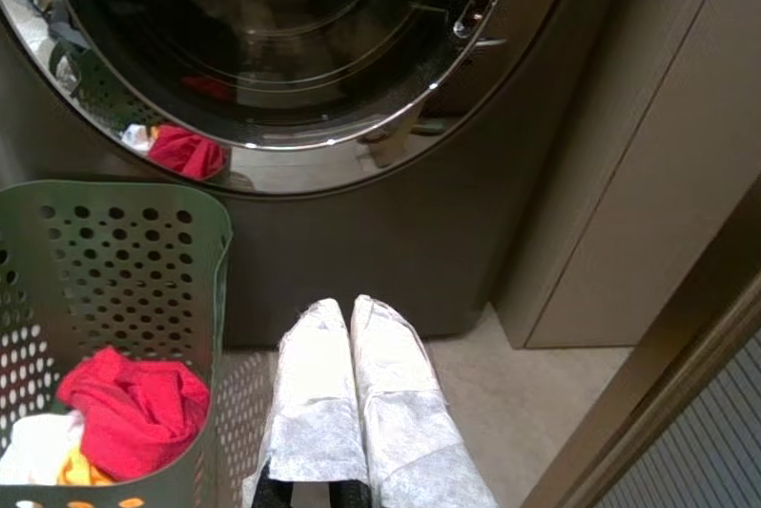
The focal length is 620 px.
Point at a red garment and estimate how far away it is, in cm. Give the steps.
Location: (186, 152)
Edge pixels: (156, 139), (222, 168)
Size in the image = √((222 − 156)² + (168 − 139)²) = 72 px
Actual size ≈ 7.6 cm
Distance from the camera = focal length × actual size / size in the image = 620 × 7.6 / 72 = 65.4 cm
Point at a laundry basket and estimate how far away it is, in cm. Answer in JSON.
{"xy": [85, 260], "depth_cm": 76.0}
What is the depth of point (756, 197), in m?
0.41
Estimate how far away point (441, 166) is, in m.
0.73
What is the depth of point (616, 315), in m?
0.93
